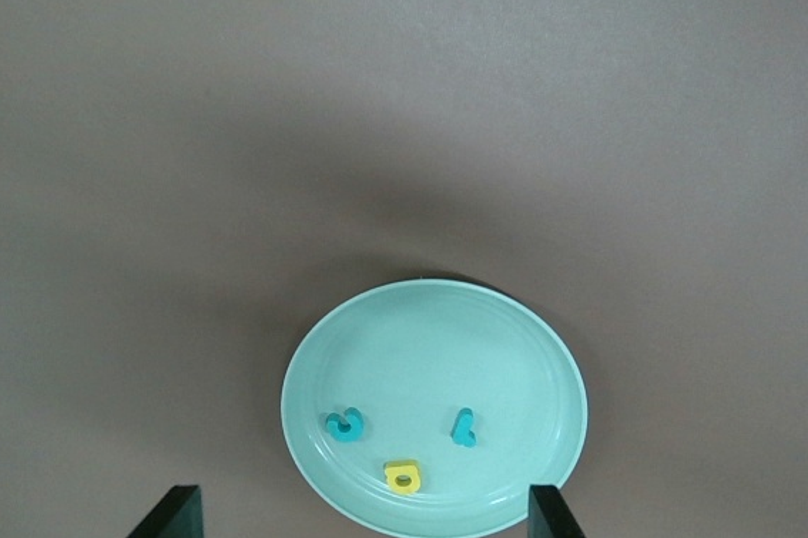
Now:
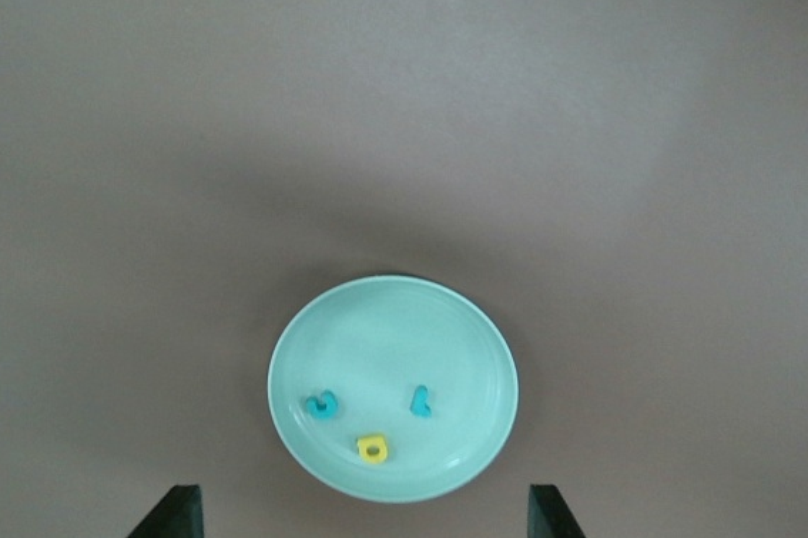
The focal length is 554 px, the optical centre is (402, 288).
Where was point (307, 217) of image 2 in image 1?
[336, 199]
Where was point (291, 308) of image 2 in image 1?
[313, 309]
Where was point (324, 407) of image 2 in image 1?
[347, 428]
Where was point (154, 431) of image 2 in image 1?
[148, 442]
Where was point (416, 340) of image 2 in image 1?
[464, 356]
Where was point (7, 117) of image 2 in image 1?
out of view
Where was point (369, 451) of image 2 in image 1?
[399, 481]
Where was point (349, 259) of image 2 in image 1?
[387, 254]
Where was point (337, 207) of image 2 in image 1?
[374, 188]
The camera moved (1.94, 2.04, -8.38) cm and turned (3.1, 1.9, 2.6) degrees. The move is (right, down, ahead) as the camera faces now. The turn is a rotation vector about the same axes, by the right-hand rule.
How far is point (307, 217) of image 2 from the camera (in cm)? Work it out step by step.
Match in image 1: (336, 199)
Lens distortion: small
Corrected for the turn = (336, 199) rotated by (-3.1, -1.9, -2.6) degrees = (315, 233)
Parallax in y = 233 - 217 = 16 px
Pixels from centre = 233 - 288 = -55 px
Depth = (focal length · move down - pixels from centre · move ahead) / parallax = (554 · 2.04 - (-55) · (-8.38)) / 16 = (1130.16 - 460.9) / 16 = 669.26 / 16 = 41.8 cm
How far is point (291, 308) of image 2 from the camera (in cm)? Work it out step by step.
Match in image 1: (313, 309)
Lens distortion: small
Corrected for the turn = (313, 309) rotated by (-3.1, -1.9, -2.6) degrees = (295, 344)
Parallax in y = 344 - 308 = 36 px
Pixels from centre = 344 - 288 = 56 px
Depth = (focal length · move down - pixels from centre · move ahead) / parallax = (554 · 2.04 - 56 · (-8.38)) / 36 = (1130.16 - (-469.28)) / 36 = 1599.44 / 36 = 44.4 cm
